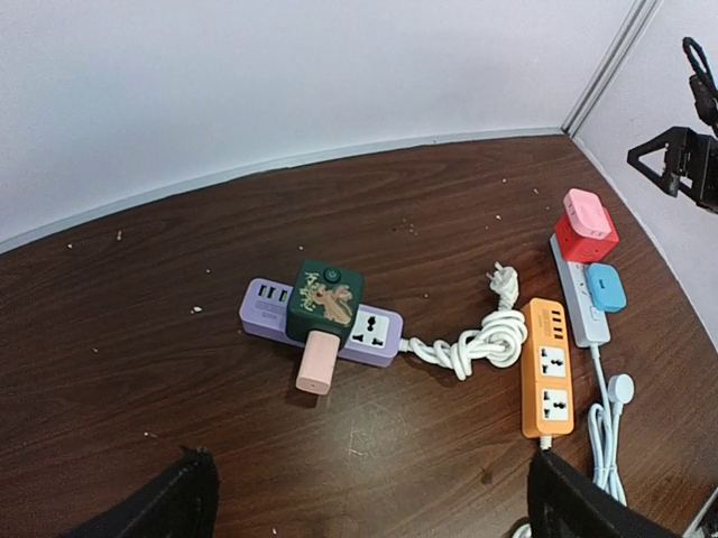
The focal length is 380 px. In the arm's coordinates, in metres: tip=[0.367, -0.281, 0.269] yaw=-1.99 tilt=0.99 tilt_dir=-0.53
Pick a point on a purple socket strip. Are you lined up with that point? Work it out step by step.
Purple socket strip: at (263, 311)
Where the gripper would land if lowered vertically: (326, 486)
Error right in the picture ≈ -0.071 m
Error up in the picture ≈ 0.159 m
Picture right, in the arm's axes = (cos(yaw), sin(yaw)) = (cos(-1.99), sin(-1.99)) = (-0.407, -0.913)
Picture up, in the arm's axes = (-sin(yaw), cos(yaw)) = (0.913, -0.407)
Move = error right * picture right + error up * picture up = -0.071 * (-0.407, -0.913) + 0.159 * (0.913, -0.407) = (0.174, 0.000) m
Goal = tip + move = (0.367, -0.281) + (0.174, 0.000) = (0.541, -0.281) m
Length of the move = sqrt(0.174^2 + 0.000^2) = 0.174 m
Lined up (within 0.02 m)? 0.174 >= 0.02, so no
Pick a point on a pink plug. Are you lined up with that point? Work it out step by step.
Pink plug: at (585, 210)
Where the gripper would land if lowered vertically: (326, 486)
Error right in the picture ≈ 0.291 m
Error up in the picture ≈ 0.288 m
Picture right, in the arm's axes = (cos(yaw), sin(yaw)) = (cos(-1.99), sin(-1.99)) = (-0.407, -0.913)
Picture up, in the arm's axes = (-sin(yaw), cos(yaw)) = (0.913, -0.407)
Move = error right * picture right + error up * picture up = 0.291 * (-0.407, -0.913) + 0.288 * (0.913, -0.407) = (0.145, -0.383) m
Goal = tip + move = (0.367, -0.281) + (0.145, -0.383) = (0.512, -0.664) m
Length of the move = sqrt(0.145^2 + (-0.383)^2) = 0.410 m
Lined up (within 0.02 m)? 0.410 >= 0.02, so no
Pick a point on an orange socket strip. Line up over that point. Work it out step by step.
Orange socket strip: at (546, 387)
Where the gripper would land if lowered vertically: (326, 486)
Error right in the picture ≈ 0.226 m
Error up in the picture ≈ 0.093 m
Picture right, in the arm's axes = (cos(yaw), sin(yaw)) = (cos(-1.99), sin(-1.99)) = (-0.407, -0.913)
Picture up, in the arm's axes = (-sin(yaw), cos(yaw)) = (0.913, -0.407)
Move = error right * picture right + error up * picture up = 0.226 * (-0.407, -0.913) + 0.093 * (0.913, -0.407) = (-0.007, -0.244) m
Goal = tip + move = (0.367, -0.281) + (-0.007, -0.244) = (0.360, -0.525) m
Length of the move = sqrt((-0.007)^2 + (-0.244)^2) = 0.244 m
Lined up already (within 0.02 m)? 0.244 >= 0.02, so no
